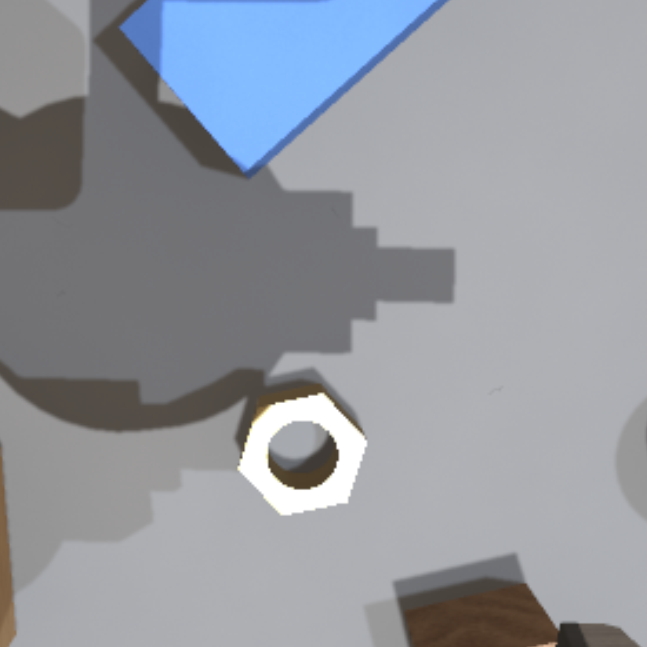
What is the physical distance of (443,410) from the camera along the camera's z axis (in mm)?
215

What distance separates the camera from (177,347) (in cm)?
20.9

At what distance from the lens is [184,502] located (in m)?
0.21

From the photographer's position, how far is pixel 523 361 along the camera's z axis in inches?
8.43

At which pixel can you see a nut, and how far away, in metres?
(311, 483), 0.205 metres

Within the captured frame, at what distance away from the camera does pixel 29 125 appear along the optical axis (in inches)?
7.95

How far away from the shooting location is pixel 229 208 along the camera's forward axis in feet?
0.68

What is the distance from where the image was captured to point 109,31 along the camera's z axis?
0.20m
